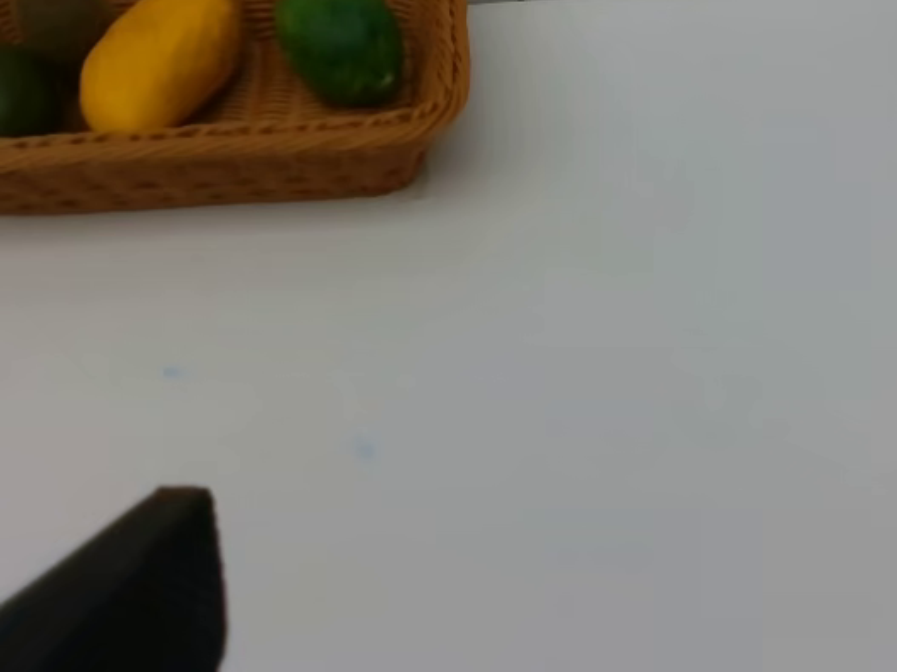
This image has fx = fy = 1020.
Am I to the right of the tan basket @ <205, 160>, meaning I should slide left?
yep

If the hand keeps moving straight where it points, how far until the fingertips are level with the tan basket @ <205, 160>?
about 15.0 in

